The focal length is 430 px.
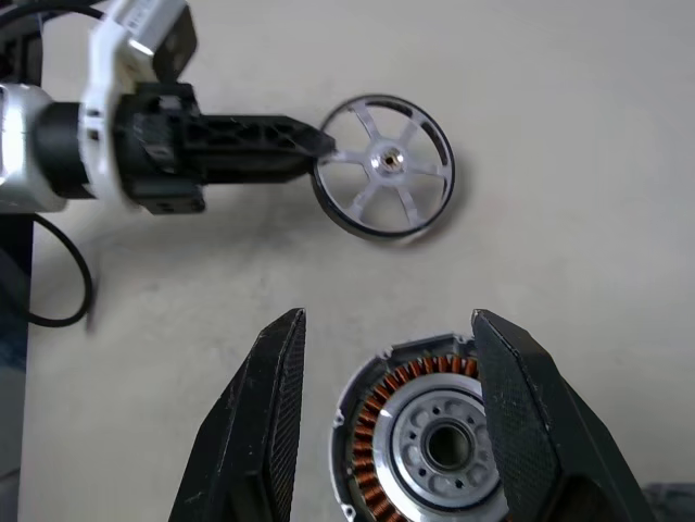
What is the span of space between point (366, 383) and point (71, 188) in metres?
0.16

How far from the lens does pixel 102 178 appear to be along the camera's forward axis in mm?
182

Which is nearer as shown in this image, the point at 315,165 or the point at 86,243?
the point at 315,165

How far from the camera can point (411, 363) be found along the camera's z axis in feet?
0.57

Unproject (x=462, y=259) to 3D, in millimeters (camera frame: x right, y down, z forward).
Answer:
(61, -1, 217)

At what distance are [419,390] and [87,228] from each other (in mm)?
236

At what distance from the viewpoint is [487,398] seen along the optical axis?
0.09 metres

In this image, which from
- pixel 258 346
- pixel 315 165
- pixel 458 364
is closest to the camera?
pixel 258 346

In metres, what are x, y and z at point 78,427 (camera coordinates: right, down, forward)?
(-0.127, 0.081, 0.206)

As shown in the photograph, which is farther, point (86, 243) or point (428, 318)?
point (86, 243)

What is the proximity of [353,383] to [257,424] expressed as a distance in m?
0.11

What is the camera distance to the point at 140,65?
0.20 meters

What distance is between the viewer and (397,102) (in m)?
0.24

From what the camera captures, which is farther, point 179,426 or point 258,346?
point 179,426

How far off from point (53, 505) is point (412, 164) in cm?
23.3

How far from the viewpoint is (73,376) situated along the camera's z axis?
22.3 cm

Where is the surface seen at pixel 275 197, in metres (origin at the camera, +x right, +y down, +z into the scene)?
(-0.040, -0.038, 0.262)

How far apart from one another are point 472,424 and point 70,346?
0.21m

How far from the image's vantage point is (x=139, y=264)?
0.841 ft

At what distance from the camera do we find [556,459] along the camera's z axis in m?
0.06

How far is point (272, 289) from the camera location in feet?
0.75

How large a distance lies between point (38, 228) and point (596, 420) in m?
0.33

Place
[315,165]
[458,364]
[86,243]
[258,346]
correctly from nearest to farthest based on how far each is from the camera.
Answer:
[258,346], [458,364], [315,165], [86,243]
